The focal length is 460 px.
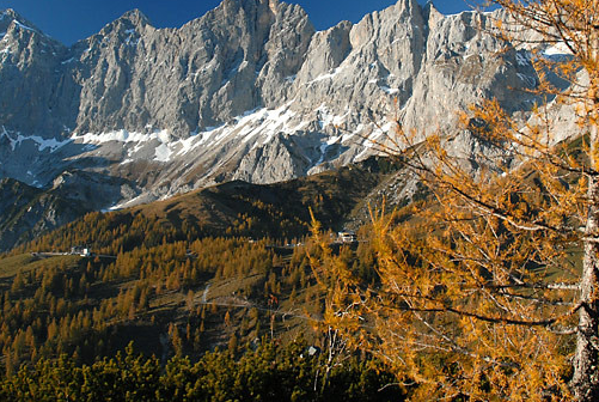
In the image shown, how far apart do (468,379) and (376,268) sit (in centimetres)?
156

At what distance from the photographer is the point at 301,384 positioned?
1028 cm

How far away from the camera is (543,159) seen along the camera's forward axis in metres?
5.22

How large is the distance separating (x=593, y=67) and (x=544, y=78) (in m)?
1.22

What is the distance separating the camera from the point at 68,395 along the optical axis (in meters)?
8.55

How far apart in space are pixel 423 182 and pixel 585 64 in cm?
189

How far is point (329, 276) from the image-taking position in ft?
18.7

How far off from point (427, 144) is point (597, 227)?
80.2 inches

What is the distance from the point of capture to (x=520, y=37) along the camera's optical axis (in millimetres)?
5698

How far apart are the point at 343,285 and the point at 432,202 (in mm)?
1678

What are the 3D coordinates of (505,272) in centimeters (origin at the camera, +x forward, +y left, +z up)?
(537, -238, -82)

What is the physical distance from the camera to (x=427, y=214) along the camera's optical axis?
572 centimetres

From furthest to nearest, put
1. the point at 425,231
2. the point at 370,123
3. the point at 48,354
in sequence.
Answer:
the point at 48,354, the point at 425,231, the point at 370,123

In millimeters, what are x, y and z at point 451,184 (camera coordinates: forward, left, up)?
(4887, -1610, 173)

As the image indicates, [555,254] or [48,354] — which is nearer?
[555,254]

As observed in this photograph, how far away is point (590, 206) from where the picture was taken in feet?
16.4

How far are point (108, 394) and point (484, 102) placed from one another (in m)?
8.08

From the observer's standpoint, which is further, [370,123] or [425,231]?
[425,231]

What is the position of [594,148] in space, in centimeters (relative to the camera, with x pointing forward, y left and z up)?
(476, -305, 54)

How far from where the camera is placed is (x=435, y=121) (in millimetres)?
4927

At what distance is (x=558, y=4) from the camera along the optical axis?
4918 millimetres

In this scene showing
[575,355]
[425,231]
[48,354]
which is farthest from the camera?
[48,354]

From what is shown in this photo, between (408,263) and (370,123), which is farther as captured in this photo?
(408,263)
